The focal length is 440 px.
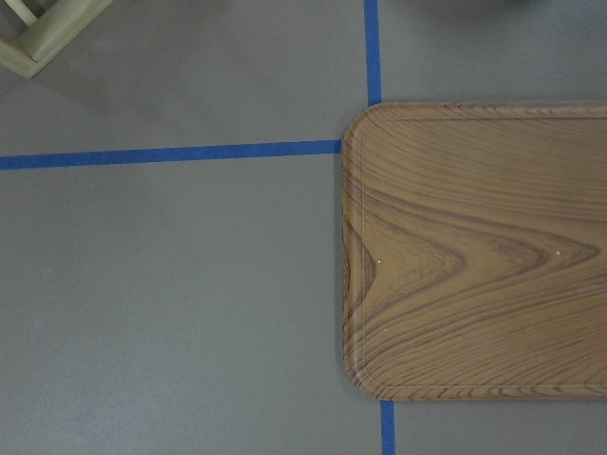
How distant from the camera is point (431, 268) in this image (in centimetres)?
31.7

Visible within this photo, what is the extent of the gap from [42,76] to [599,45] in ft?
1.349

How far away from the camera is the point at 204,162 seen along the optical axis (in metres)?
0.327

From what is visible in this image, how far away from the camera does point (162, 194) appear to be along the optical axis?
328 mm

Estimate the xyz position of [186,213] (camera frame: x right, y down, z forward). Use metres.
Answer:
(-0.087, -0.012, 0.328)

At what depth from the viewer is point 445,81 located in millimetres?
322

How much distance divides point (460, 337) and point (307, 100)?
0.205m

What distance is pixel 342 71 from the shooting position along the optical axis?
32.3 cm

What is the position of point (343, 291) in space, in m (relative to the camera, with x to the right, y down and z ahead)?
(0.029, 0.045, 0.324)

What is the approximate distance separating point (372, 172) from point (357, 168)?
1.1cm

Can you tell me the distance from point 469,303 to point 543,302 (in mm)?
53

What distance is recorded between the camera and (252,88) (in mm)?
325

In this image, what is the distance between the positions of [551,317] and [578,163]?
11.1 cm

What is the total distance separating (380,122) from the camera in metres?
0.314

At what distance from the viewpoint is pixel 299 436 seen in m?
0.330

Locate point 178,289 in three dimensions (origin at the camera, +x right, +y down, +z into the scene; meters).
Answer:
(-0.094, 0.044, 0.330)

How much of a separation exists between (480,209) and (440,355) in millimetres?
110

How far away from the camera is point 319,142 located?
12.80 inches
